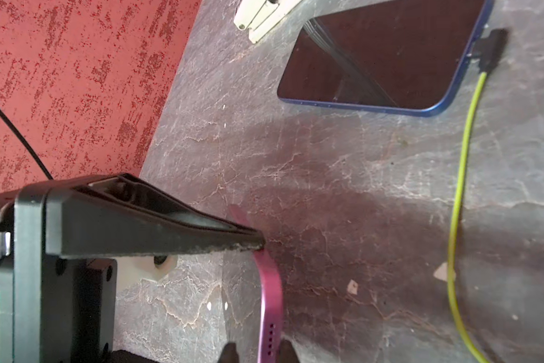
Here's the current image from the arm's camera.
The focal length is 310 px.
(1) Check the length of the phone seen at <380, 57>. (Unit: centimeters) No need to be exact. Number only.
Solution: 15
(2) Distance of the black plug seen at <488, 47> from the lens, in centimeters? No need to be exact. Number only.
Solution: 15
